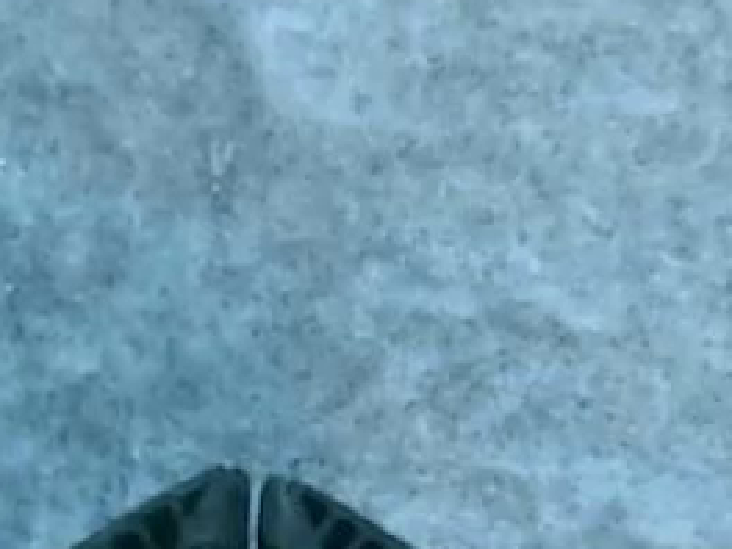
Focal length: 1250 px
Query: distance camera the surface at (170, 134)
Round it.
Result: Roughly 6 inches.
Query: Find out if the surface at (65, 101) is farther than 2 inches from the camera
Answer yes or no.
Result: Yes.
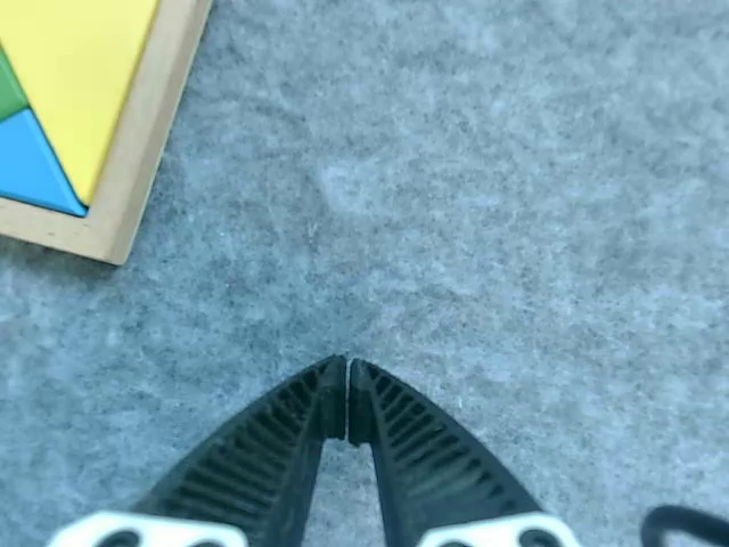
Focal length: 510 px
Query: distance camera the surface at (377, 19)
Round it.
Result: Roughly 6 inches.
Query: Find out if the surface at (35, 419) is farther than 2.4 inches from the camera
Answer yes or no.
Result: Yes.
